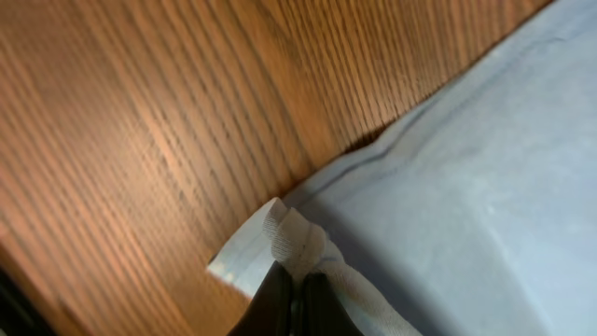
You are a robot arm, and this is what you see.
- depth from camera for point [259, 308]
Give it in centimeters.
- Approximately 6.4 cm.
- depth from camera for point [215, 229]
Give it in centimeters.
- Approximately 16.2 cm.
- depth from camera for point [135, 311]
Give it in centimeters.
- Approximately 18.1 cm.
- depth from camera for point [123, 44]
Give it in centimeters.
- Approximately 13.6 cm.
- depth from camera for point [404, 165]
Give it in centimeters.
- Approximately 14.7 cm.
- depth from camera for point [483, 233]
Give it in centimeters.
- Approximately 15.5 cm.
